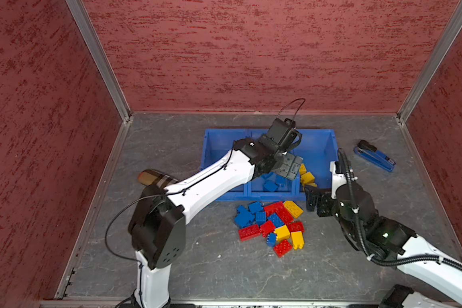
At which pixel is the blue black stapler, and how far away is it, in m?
(368, 152), 1.072 m
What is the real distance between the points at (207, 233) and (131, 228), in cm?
42.5
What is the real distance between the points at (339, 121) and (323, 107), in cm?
9.6
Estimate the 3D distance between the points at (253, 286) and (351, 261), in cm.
29.7
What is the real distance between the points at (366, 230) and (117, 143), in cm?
101.9
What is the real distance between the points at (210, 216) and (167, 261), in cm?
43.9
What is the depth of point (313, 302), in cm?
79.2
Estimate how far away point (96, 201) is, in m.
1.04
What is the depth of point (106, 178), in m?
1.09
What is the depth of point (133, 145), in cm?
114.3
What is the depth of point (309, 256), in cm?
86.9
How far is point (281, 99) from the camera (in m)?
1.21
